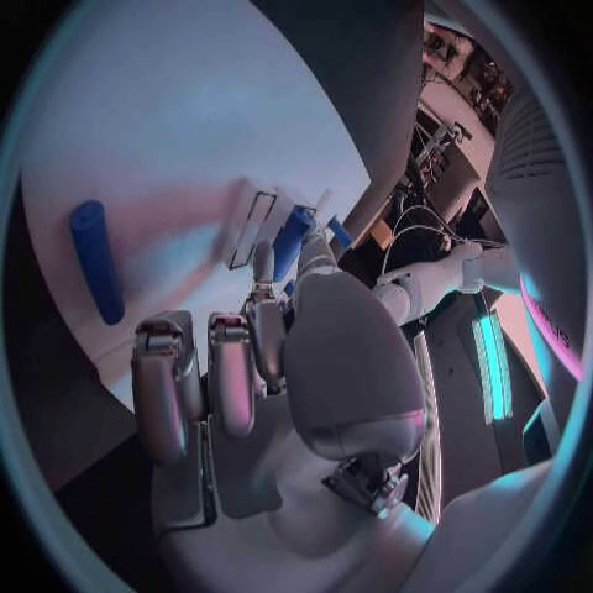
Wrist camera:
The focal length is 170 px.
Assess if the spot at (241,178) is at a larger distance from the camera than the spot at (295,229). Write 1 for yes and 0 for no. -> 0
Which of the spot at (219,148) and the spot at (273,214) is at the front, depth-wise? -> spot at (219,148)
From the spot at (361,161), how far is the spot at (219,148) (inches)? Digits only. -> 8
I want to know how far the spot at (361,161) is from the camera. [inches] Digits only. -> 7
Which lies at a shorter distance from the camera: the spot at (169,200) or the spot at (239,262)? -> spot at (169,200)
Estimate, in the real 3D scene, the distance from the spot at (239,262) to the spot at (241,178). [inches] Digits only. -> 2
